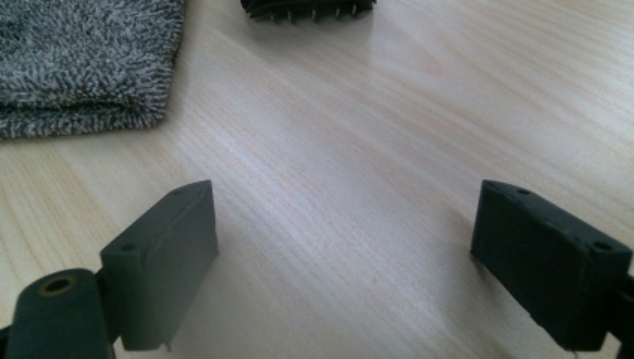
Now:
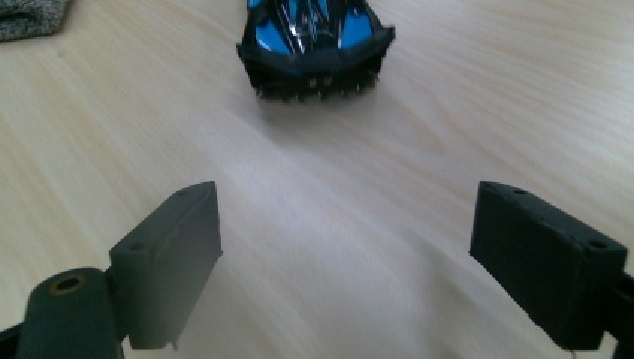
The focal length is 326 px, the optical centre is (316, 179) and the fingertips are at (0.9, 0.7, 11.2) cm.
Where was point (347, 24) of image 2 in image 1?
out of view
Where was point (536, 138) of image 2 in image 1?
[539, 64]
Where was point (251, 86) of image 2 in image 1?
[242, 6]
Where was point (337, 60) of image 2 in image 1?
out of view
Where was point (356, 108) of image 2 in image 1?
[351, 30]
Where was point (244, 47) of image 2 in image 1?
out of view
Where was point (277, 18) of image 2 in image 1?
out of view
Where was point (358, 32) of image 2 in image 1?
out of view
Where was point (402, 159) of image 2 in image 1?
[399, 78]
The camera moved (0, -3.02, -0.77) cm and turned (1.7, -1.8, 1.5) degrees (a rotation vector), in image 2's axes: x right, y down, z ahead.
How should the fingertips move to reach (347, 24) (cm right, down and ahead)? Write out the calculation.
Same point in image 1: out of view, so can't triangulate
Depth by eye ≈ 15.4 cm
Right of the camera = (x − centre x) × depth / focal length = (347 − 316) × 15.4 / 326 = 1.5 cm
Down from the camera = (y − centre y) × depth / focal length = (24 − 179) × 15.4 / 326 = -7.3 cm
From the fingertips = (right, down, depth) − fingertips = (1.5, -7.3, 15.4) − (0.9, 0.7, 11.2) = (0.6, -8.0, 4.2) cm
Would the fingertips close on that exact spot? no
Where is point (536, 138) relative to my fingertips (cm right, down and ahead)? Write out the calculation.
Same point in image 1: (539, 64)
Lens distortion: small
Without the rotation = (539, 64) rotated by (-1.7, 1.8, -1.5) degrees = (549, 66)
Shift in y = 66 − 138 = -72 px
Pixels from centre = 66 − 179 = -113 px
Depth = (focal length × move down − pixels from centre × move ahead) / shift = (326 × (-3.02) − (-113) × (-0.77)) / (-72) = (-984.52 − 87.01) / (-72) = -1071.53 / (-72) = 14.9 cm
Right of the camera = (x − centre x) × depth / focal length = (536 − 316) × 14.9 / 326 = 10.1 cm
Down from the camera = (y − centre y) × depth / focal length = (138 − 179) × 14.9 / 326 = -1.9 cm
From the fingertips = (right, down, depth) − fingertips = (10.1, -1.9, 14.9) − (0.9, 0.7, 11.2) = (9.2, -2.6, 3.7) cm
Would the fingertips close on that exact spot? no
